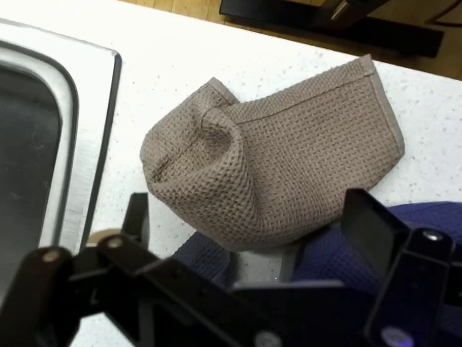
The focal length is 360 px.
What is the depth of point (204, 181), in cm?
24.3
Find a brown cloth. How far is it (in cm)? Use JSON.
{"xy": [232, 165], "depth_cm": 23.6}
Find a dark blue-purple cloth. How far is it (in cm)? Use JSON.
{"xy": [332, 261], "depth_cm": 27.0}
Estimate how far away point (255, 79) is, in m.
0.314
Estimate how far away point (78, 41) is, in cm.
33.2
